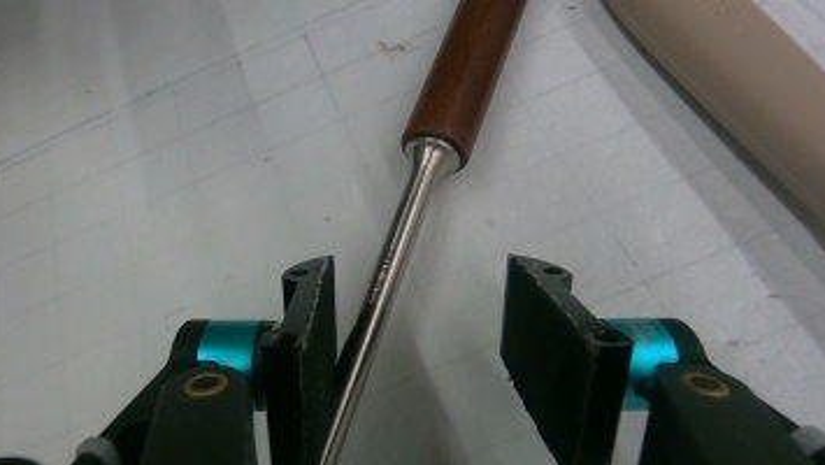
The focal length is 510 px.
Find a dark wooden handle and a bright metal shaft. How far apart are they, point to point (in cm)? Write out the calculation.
Dark wooden handle: at (461, 87), depth ≈ 12.2 cm
Bright metal shaft: at (433, 156), depth ≈ 11.9 cm
Offset across the image ≈ 1.9 cm
Depth offset = 12.2 - 11.9 = 0.3 cm
Straight-line distance = √(offset across the image² + depth offset²) = √(1.9² + 0.3²) = 1.9 cm
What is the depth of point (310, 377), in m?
0.073
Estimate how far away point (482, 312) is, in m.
0.119
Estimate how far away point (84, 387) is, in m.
0.132
